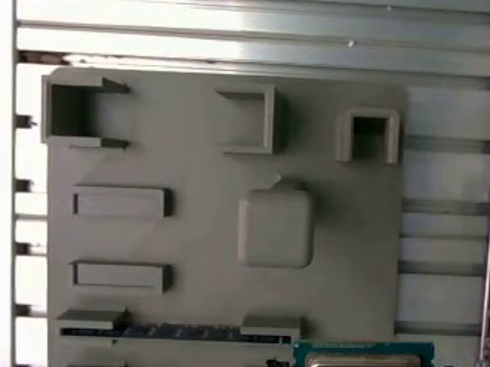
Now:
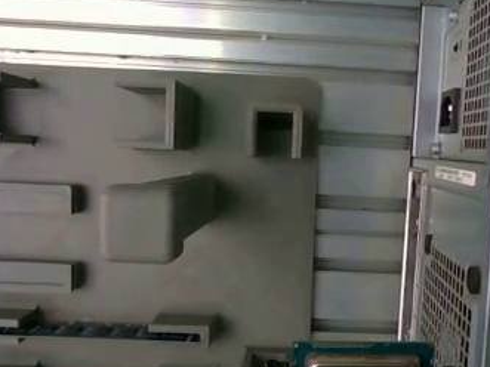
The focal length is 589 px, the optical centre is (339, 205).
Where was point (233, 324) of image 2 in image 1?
[318, 327]
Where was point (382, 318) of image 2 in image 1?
[464, 321]
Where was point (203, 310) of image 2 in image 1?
[288, 312]
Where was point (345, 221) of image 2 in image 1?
[429, 224]
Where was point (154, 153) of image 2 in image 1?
[244, 157]
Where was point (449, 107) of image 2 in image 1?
out of view
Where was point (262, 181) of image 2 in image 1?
[349, 185]
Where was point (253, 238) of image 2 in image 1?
[340, 242]
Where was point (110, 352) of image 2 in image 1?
[197, 354]
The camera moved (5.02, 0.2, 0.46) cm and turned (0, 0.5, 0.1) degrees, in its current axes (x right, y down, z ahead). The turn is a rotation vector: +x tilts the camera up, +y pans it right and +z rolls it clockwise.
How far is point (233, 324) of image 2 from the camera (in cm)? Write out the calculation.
Same point in image 1: (318, 327)
Lens distortion: small
Corrected for the turn = (318, 327) rotated by (0, -0.5, -0.1) degrees = (313, 327)
Shift in x = 313 − 233 = 80 px
Pixels from centre = 313 − 339 = -26 px
Depth = (focal length × move right − pixels from centre × move ahead) / shift = (589 × 5.02 − (-26) × 0.46) / 80 = (2956.78 − (-11.96)) / 80 = 2968.74 / 80 = 37.1 cm
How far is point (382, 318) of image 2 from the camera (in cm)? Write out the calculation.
Same point in image 1: (464, 321)
Lens distortion: small
Corrected for the turn = (464, 321) rotated by (0, -0.5, -0.1) degrees = (459, 321)
Shift in x = 459 − 382 = 77 px
Pixels from centre = 459 − 339 = 120 px
Depth = (focal length × move right − pixels from centre × move ahead) / shift = (589 × 5.02 − 120 × 0.46) / 77 = (2956.78 − 55.2) / 77 = 2901.58 / 77 = 37.7 cm
